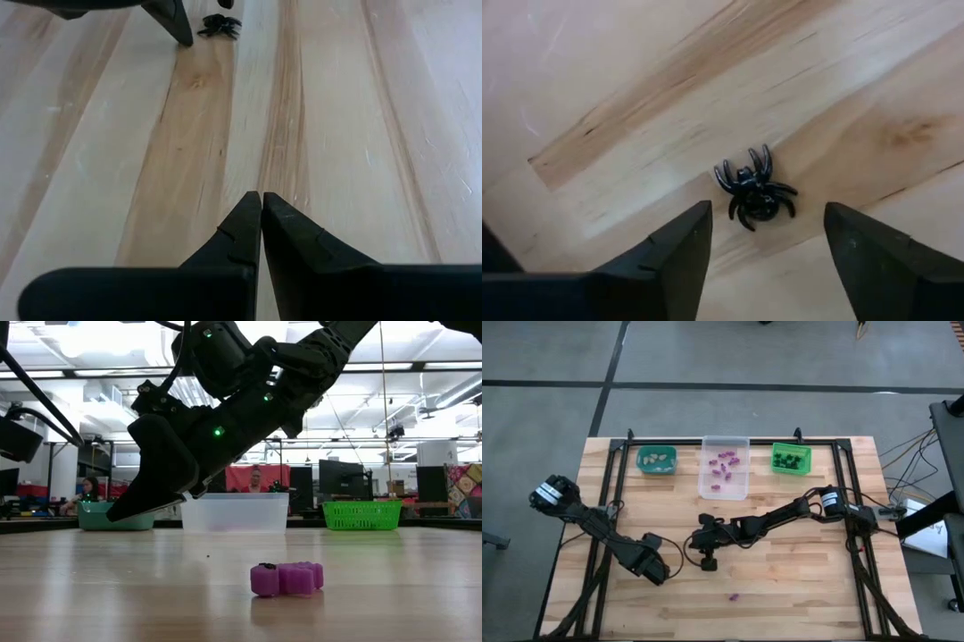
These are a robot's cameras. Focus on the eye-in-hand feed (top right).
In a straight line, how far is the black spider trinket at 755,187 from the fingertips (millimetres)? 13 millimeters
